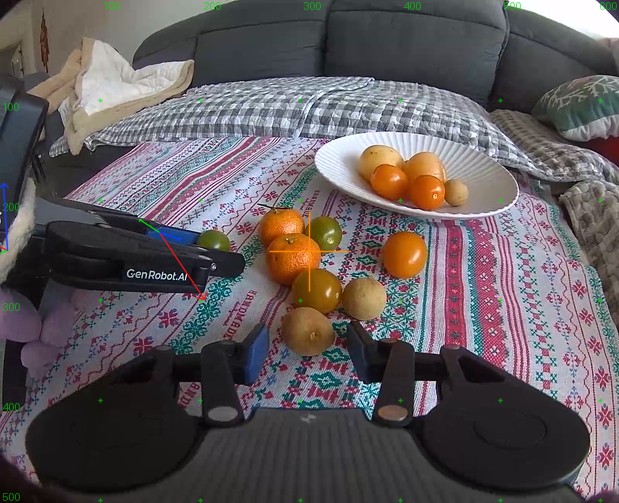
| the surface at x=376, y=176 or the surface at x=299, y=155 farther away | surface at x=299, y=155 |
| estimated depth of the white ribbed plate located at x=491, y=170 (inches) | 10.3 |
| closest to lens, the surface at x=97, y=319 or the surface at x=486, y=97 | surface at x=97, y=319 |
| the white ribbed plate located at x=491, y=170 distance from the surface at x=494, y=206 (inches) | 3.7 |
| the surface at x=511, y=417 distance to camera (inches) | 1.8 |
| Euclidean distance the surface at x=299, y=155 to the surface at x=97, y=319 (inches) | 12.5 |
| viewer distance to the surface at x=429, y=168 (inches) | 9.4 |
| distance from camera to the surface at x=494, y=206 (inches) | 8.0 |
